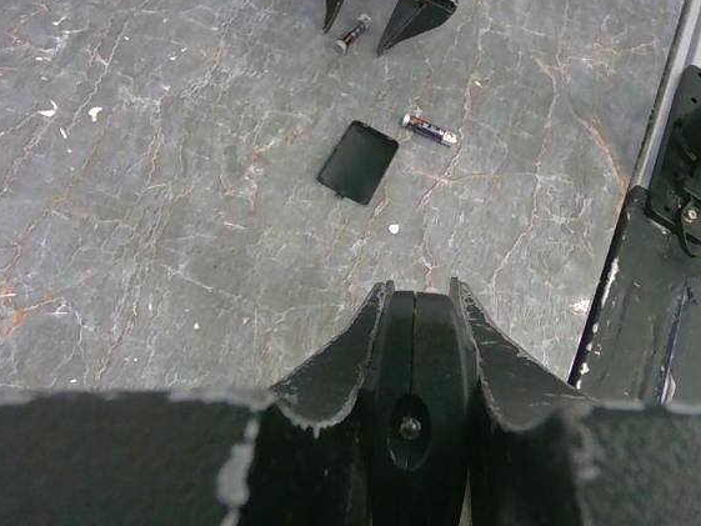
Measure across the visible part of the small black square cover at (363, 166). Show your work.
True size ~ 3.9 cm
Edge pixels: (333, 150), (382, 176)
Size in the image = sqrt((382 - 333)**2 + (176 - 150)**2) = 55 px
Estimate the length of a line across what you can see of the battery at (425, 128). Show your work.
True size ~ 4.2 cm
Edge pixels: (404, 118), (455, 142)
Size in the image = sqrt((455 - 404)**2 + (142 - 118)**2) = 56 px
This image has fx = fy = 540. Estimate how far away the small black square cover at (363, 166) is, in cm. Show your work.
Depth = focal length * true size / size in the image = 540 * 3.9 / 55 = 38.3 cm
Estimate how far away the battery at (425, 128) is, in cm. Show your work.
Depth = focal length * true size / size in the image = 540 * 4.2 / 56 = 40.5 cm
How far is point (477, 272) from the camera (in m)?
0.37
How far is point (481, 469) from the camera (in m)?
0.07
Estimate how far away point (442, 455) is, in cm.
7.6
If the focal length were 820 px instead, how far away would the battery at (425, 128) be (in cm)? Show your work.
Depth = focal length * true size / size in the image = 820 * 4.2 / 56 = 61.5 cm
